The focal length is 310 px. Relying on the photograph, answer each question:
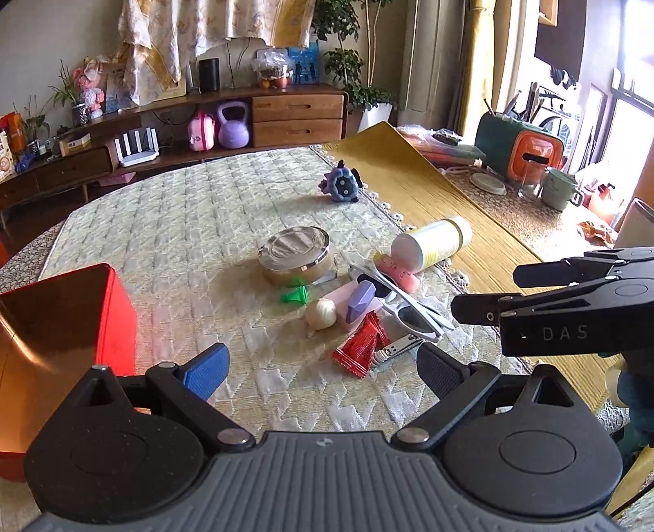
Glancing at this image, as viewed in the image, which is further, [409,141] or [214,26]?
[214,26]

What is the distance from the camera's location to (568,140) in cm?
161.8

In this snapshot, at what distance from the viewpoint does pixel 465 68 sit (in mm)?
1254

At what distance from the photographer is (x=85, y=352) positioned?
22.0cm

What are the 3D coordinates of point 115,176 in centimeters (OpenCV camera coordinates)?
(-130.7, -60.7, 153.7)

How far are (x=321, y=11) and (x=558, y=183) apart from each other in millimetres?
1526

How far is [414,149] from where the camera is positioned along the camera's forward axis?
0.57 meters

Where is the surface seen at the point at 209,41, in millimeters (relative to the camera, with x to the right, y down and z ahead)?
(-628, -1280, 1246)

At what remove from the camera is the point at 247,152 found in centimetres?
154.3

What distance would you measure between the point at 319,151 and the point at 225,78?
4.662 ft

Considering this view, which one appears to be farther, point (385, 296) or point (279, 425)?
point (385, 296)

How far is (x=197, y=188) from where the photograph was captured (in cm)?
47.6

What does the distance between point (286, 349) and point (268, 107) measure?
1.52 m

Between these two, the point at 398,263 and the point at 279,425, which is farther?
the point at 398,263

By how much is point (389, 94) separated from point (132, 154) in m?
1.58

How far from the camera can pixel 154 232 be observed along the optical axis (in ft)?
1.23

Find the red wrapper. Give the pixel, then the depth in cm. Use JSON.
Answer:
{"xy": [361, 346], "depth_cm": 23.6}

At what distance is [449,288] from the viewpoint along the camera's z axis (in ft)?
1.04
